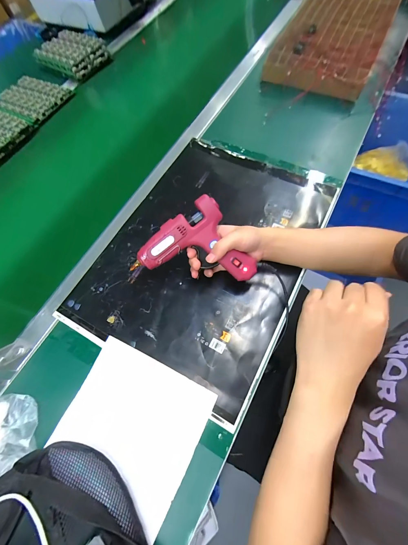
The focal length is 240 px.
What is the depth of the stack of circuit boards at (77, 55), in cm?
74.0
